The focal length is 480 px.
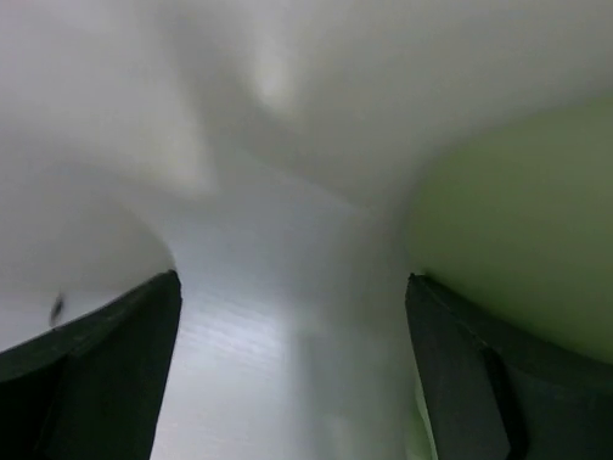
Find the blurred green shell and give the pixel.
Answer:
[569,224]

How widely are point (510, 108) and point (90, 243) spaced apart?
14.4 cm

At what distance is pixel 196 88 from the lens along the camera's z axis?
0.416ft

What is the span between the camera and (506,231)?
122 mm

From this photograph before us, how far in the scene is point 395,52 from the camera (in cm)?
14.2

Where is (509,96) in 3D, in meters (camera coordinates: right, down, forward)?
(0.071, -0.047, 0.163)

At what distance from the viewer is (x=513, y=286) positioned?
0.113m

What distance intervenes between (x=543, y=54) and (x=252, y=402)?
16.2 cm

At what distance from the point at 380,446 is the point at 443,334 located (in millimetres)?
126

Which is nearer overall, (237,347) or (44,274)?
(44,274)

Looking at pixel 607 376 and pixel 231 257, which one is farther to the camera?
pixel 231 257

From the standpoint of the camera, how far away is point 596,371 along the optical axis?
0.070m

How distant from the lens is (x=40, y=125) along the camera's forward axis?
118mm

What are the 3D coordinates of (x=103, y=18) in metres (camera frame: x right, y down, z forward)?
(-0.048, -0.050, 0.113)

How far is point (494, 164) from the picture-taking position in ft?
0.466

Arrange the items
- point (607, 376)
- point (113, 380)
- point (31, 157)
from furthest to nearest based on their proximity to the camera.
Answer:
point (31, 157), point (113, 380), point (607, 376)

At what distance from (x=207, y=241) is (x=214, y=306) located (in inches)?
0.92

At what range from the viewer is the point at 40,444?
0.074 meters
